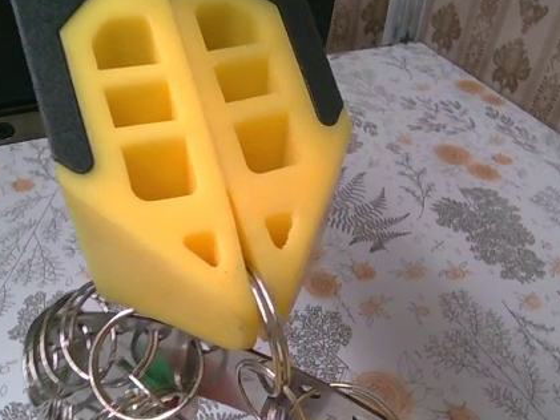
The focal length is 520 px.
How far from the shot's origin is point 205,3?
9.6 centimetres

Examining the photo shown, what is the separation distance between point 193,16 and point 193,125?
0.022 m

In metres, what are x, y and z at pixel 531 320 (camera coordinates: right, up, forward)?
(0.197, -0.087, 0.402)

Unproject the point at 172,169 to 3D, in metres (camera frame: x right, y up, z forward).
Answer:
(-0.018, 0.007, 0.088)

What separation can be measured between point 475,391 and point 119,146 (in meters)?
0.340

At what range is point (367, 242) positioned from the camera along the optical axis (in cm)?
46.2

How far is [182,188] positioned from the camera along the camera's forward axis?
9.1cm

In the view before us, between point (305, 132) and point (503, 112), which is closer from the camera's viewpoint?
point (305, 132)

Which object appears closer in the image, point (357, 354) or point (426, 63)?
point (357, 354)

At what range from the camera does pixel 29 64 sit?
3.32 inches

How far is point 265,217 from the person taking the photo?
0.084 m

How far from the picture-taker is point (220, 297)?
7.9 centimetres

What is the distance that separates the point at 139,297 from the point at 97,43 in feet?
0.145

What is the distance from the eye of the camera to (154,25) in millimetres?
91

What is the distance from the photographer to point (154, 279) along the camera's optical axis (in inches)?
3.32

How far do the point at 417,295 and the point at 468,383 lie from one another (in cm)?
8.3

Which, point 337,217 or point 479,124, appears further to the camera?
point 479,124

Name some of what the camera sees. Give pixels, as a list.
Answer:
- keyring (274, 331)
